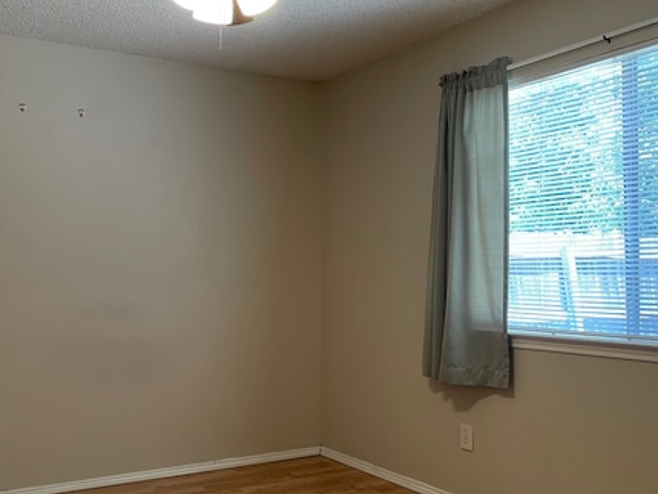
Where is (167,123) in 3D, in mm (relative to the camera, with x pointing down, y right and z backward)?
(-720, -939, -4331)

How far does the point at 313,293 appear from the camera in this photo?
15.8 ft

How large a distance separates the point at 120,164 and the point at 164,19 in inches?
35.7

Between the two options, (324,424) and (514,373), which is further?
(324,424)

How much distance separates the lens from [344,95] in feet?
15.4

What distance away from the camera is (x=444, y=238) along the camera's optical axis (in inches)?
149

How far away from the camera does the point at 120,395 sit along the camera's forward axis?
4077mm

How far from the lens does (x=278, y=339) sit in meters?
4.67

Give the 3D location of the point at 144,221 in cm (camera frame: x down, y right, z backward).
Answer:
(-14, -105, -422)

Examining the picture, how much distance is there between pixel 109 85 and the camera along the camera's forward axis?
163 inches

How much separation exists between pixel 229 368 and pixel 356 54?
1.98 meters

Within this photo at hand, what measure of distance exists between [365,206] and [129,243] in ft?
4.57

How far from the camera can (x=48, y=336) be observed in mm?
3883

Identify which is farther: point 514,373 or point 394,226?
point 394,226

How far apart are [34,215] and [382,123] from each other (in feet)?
6.57

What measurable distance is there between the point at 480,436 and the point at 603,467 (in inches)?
26.5

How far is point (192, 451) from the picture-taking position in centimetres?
430

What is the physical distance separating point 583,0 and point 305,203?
213 centimetres

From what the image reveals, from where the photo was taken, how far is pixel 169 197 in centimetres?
431

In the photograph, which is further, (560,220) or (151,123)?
(151,123)

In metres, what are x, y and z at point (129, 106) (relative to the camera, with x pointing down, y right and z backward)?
(-0.80, -1.13, -4.20)
